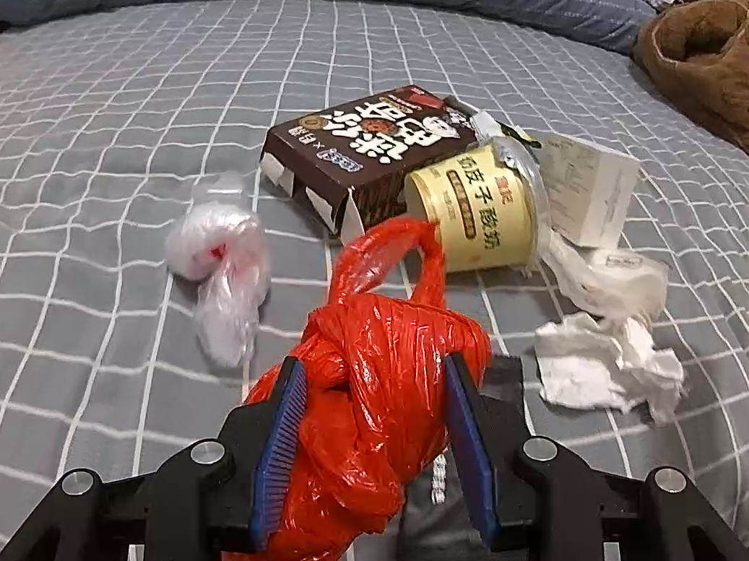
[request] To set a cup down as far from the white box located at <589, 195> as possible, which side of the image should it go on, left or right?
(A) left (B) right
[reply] (A)
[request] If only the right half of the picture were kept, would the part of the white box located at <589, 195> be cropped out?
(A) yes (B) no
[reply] (B)
